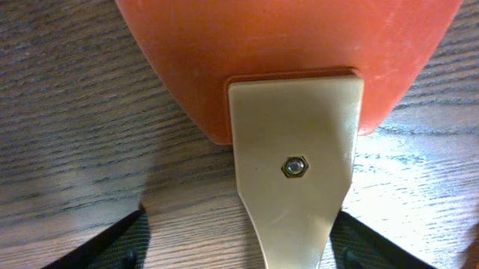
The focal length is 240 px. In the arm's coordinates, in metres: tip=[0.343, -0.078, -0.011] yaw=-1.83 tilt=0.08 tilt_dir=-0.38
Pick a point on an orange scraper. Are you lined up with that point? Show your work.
Orange scraper: pixel (287, 72)
Going straight down, the gripper lands at: (236, 220)
Offset right in the picture ~ 0.013 m
Offset up in the picture ~ 0.058 m
Picture right, in the arm's axes = (cos(yaw), sin(yaw)) = (cos(-1.83), sin(-1.83)) = (-0.256, -0.967)
Picture up, in the arm's axes = (-sin(yaw), cos(yaw)) = (0.967, -0.256)
Move = offset right * picture right + offset up * picture up = 0.013 * (-0.256, -0.967) + 0.058 * (0.967, -0.256) = (0.053, -0.027) m
New position = tip + move = (0.343, -0.078) + (0.053, -0.027) = (0.396, -0.105) m
Length of the move = sqrt(0.053**2 + (-0.027)**2) = 0.059 m
Lined up (within 0.02 m)? 0.059 >= 0.02, so no
